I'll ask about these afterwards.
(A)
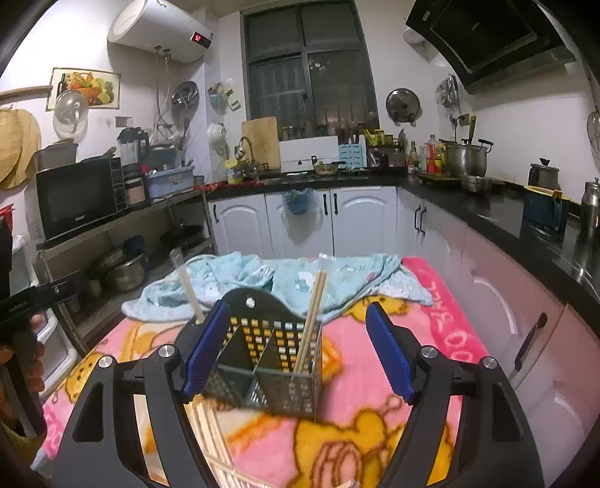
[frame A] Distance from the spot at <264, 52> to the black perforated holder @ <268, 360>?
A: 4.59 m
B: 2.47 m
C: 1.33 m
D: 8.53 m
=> B
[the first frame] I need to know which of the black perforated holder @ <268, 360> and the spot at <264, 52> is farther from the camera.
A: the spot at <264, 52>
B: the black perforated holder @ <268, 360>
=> A
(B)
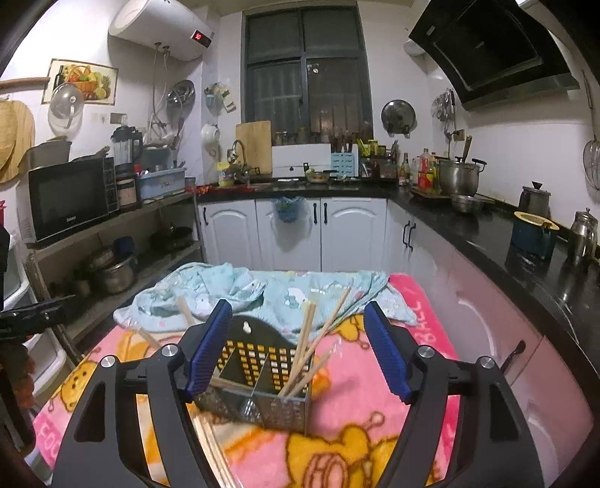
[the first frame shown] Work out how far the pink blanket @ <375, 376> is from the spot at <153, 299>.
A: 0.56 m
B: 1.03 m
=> A
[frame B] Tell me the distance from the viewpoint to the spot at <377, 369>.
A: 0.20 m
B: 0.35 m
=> B
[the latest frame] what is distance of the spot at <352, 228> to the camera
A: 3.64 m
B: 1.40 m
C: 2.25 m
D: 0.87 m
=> B
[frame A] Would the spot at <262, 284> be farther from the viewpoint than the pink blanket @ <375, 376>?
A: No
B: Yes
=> B
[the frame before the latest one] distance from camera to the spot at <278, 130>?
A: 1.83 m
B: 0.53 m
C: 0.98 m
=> A
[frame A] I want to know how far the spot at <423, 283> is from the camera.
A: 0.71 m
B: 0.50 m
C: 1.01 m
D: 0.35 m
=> B
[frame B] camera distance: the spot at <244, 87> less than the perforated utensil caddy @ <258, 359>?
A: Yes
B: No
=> B
